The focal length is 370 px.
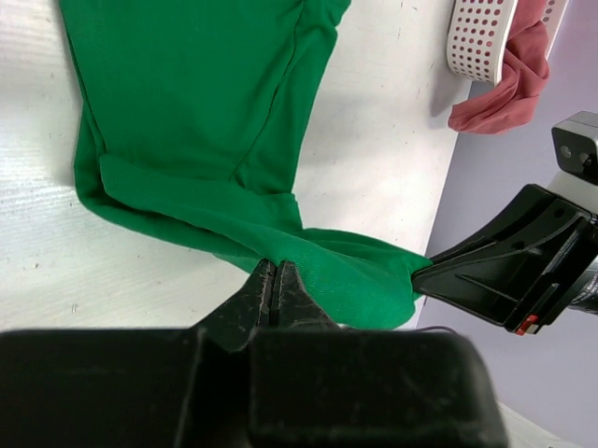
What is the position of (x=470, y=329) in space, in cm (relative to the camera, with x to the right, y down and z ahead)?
(39.1, 22.2, 79.7)

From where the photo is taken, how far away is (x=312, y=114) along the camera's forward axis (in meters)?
0.377

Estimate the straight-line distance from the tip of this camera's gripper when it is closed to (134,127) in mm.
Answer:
161

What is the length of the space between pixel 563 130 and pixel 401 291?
0.551ft

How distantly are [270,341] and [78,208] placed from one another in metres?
0.256

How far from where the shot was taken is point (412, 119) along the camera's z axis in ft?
1.744

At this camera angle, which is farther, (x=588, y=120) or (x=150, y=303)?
(x=150, y=303)

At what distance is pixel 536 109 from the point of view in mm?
628

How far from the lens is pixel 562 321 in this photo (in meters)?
0.652

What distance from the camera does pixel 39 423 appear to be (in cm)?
3.0

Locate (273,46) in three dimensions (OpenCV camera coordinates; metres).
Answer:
(-0.015, -0.148, 0.298)

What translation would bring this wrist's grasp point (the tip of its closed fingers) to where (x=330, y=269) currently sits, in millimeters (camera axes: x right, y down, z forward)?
(25, 4, 37)

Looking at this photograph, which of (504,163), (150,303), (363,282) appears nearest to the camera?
(363,282)

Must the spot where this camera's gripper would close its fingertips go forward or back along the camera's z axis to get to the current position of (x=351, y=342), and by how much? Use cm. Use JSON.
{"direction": "back", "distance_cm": 11.6}

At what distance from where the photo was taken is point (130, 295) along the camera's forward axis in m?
0.300

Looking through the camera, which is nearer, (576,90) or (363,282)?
(363,282)

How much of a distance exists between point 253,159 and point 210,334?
0.264 m

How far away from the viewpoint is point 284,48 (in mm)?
306

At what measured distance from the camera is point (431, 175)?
65.0cm

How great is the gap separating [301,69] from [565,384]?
729 millimetres

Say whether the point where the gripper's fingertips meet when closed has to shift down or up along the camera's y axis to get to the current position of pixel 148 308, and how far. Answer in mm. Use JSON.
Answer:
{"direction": "down", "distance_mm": 54}

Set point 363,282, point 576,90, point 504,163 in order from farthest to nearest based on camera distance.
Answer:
point 504,163 → point 576,90 → point 363,282

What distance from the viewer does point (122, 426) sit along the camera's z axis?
0.030 m

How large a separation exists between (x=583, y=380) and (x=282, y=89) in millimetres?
723

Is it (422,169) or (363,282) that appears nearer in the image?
(363,282)

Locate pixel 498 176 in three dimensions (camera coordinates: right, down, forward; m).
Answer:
(0.392, -0.096, 0.690)

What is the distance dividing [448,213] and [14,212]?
2.424 feet
